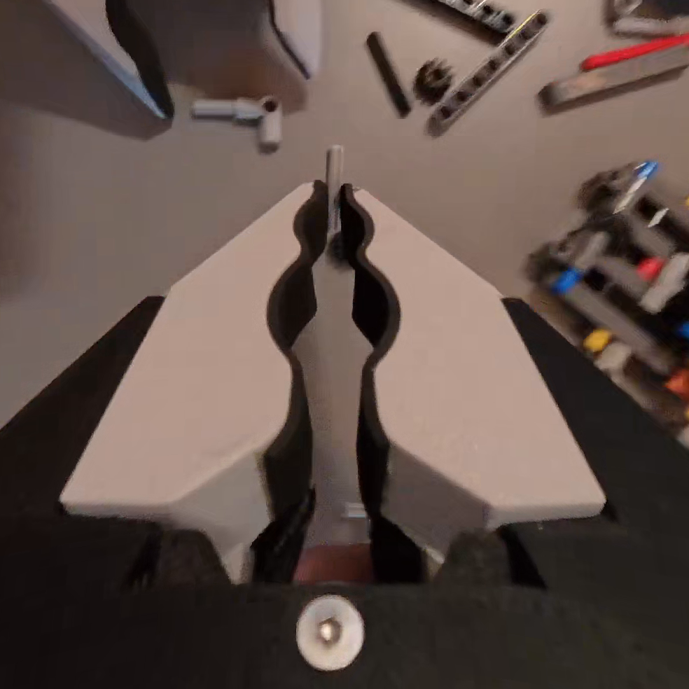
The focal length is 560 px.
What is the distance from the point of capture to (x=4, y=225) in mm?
193

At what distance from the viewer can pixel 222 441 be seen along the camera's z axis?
0.242ft

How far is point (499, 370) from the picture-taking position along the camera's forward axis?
83 millimetres

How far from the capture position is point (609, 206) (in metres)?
0.189

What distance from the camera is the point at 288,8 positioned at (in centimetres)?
14.8

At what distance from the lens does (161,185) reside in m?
0.193

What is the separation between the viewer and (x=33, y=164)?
0.623 feet

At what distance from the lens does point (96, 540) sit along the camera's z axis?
6.5 centimetres
